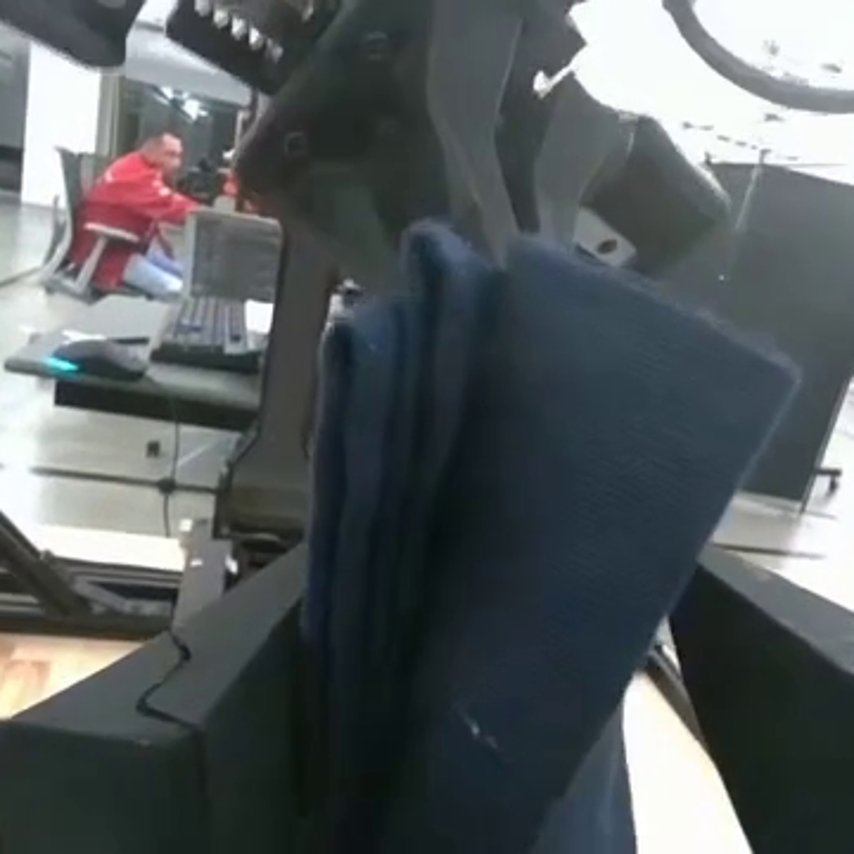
[request] What lateral offset separates the napkin near x=499, y=475 from the gripper's fingertips? Tell me briefly.
[reply] Probably 0.4 centimeters to the left.
[request] My hand camera: how far up or down to the napkin near x=499, y=475 from my aim? Tell me briefly.
[reply] Should be 2.4 centimeters up.
[request] What is the distance between the camera and the napkin near x=499, y=475? Answer in a sentence.
[reply] I'd estimate 7.8 centimeters.
